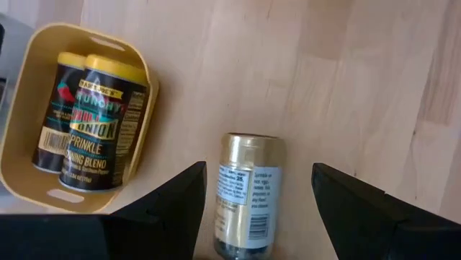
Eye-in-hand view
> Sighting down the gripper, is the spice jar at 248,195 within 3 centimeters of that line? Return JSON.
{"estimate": false}
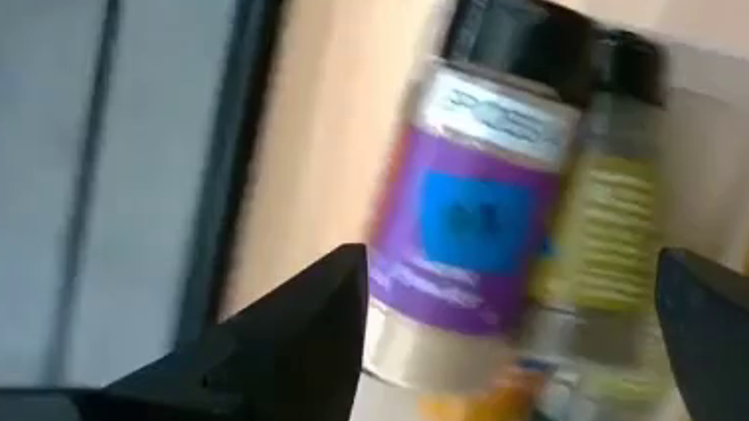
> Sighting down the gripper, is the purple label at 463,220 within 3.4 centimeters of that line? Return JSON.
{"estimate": true}
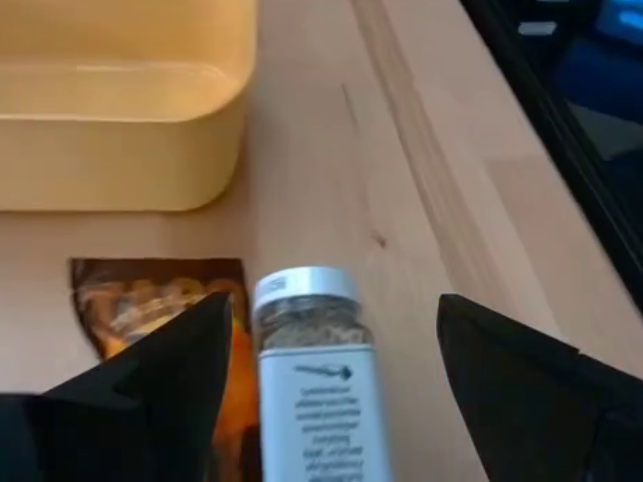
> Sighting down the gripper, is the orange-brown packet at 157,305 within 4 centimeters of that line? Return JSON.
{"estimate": false}
